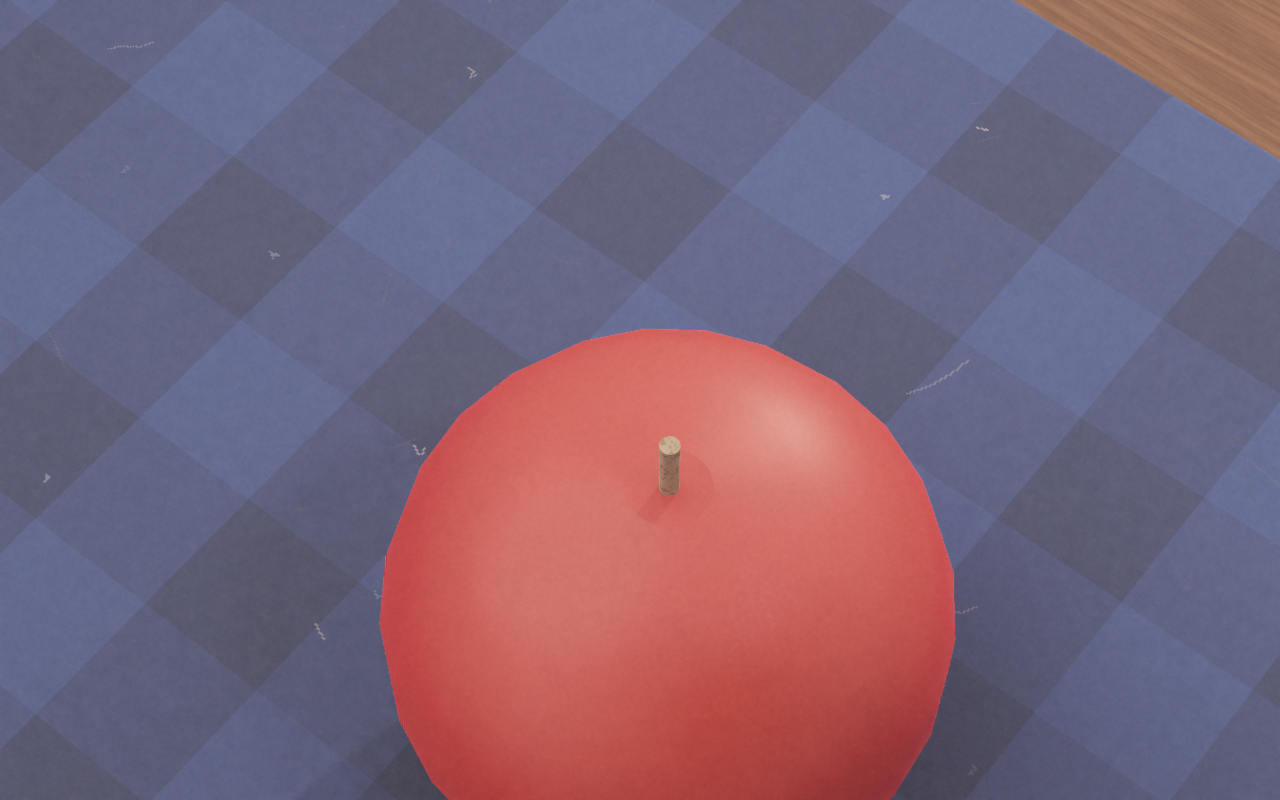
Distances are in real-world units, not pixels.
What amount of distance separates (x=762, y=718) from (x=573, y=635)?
24 mm

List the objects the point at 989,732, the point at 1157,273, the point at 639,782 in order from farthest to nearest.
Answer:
the point at 1157,273 > the point at 989,732 > the point at 639,782

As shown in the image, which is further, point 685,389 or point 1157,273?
point 1157,273

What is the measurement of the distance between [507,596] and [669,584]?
0.065 ft

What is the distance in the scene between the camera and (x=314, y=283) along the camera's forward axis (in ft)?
1.395

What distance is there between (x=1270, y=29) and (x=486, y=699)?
3.998ft

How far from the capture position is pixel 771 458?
0.332 metres

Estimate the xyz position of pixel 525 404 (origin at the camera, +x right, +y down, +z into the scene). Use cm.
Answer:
(-1.4, 0.1, 34.2)

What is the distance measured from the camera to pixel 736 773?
0.326 meters

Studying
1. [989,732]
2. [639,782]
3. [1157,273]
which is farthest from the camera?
[1157,273]

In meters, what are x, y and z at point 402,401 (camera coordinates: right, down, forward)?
(-0.036, 0.000, 0.414)

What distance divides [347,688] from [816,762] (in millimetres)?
87

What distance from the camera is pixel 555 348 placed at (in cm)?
41.9

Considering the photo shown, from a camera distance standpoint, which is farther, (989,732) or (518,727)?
(989,732)

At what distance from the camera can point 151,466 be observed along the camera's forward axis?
16.10 inches

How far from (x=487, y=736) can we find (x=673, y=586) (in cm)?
3.0

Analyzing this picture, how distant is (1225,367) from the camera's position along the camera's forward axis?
16.42 inches

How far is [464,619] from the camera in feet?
1.087

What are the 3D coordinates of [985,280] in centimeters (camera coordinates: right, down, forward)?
(5.4, -1.9, 42.5)

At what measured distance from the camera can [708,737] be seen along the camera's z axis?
324 mm

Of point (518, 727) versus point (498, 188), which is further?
point (498, 188)

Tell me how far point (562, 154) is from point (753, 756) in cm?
14.1

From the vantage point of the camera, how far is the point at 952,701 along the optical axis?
0.389 m
